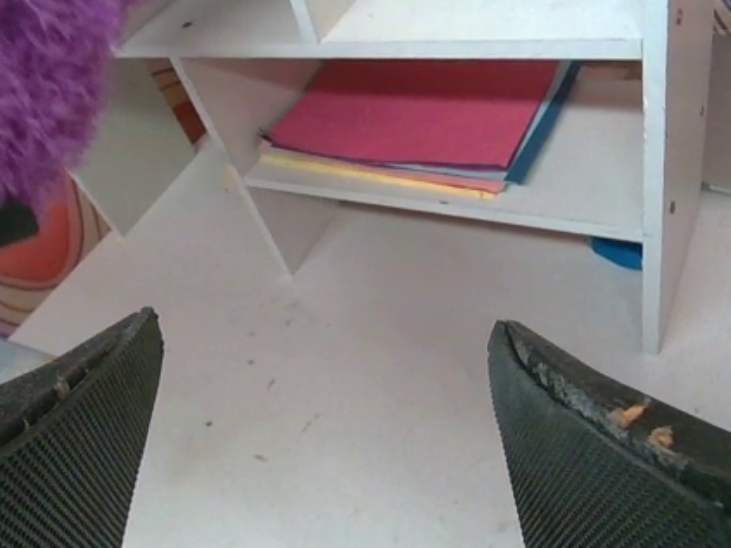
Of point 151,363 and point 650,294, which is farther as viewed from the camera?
point 650,294

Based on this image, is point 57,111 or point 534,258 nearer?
point 57,111

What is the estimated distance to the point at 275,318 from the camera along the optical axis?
0.61m

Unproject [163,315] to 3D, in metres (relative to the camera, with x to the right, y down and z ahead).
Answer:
(-0.197, 0.040, 0.658)

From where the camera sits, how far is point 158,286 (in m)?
0.69

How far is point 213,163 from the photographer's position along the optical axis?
0.81m

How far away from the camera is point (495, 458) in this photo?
467 millimetres

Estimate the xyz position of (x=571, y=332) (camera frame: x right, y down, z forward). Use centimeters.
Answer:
(15.2, 4.3, 51.6)

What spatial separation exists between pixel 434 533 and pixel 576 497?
369 millimetres

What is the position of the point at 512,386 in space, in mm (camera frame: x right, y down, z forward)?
(28, 22, 135)

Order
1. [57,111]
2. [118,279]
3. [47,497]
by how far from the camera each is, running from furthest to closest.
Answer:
[118,279], [57,111], [47,497]

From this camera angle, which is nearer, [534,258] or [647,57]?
[647,57]

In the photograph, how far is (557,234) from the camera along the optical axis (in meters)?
0.58

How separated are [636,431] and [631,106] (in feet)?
1.44

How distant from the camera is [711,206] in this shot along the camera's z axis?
0.56 meters

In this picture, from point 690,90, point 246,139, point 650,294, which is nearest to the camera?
point 690,90

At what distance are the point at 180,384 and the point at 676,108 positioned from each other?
1.431 feet

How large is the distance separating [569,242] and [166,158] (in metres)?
0.48

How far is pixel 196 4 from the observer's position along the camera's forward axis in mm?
510

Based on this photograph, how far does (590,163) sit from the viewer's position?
453 mm

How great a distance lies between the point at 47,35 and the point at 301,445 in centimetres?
33.6

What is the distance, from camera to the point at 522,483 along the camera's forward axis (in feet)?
0.42

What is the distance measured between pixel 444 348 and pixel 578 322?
0.10m
